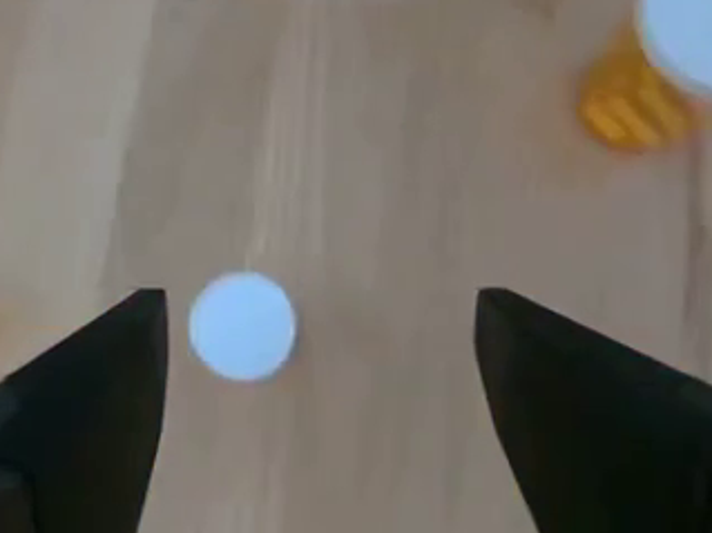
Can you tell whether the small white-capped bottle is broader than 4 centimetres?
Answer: Nope
